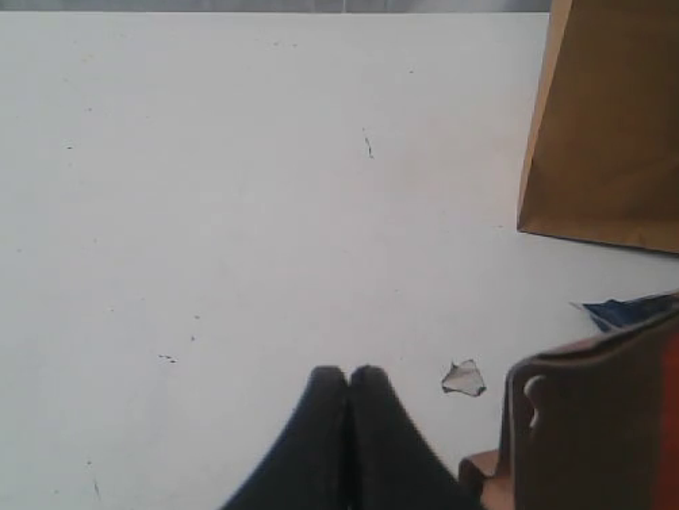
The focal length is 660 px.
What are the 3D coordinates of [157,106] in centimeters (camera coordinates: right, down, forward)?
(-14.2, -11.6, 51.7)

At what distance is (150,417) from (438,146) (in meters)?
0.296

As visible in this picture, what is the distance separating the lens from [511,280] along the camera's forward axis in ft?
1.267

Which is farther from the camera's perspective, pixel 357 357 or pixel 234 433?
pixel 357 357

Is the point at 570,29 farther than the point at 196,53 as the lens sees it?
No

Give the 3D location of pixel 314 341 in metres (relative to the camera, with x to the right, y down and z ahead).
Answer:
(-0.013, 0.044, 0.339)

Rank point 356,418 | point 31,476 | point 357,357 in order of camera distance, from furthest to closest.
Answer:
point 357,357
point 31,476
point 356,418

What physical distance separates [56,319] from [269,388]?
0.385 ft

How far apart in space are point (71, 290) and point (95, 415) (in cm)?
8.7

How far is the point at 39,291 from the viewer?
1.165 feet

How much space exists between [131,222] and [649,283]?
1.013 ft

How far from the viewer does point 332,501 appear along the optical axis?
0.254ft

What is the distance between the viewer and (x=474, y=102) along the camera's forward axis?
1.824ft

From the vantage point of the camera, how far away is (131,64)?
0.570 m

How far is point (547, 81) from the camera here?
0.367m

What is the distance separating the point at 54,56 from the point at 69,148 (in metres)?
0.154

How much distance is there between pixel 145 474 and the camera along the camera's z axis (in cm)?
27.8

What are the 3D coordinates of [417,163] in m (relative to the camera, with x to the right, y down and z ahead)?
(0.056, -0.066, 0.477)

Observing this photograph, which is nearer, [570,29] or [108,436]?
[108,436]

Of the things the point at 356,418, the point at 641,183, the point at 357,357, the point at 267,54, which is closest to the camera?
the point at 356,418

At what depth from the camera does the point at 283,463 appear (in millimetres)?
84

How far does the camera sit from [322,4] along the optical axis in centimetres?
73.2

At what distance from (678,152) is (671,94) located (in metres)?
0.036
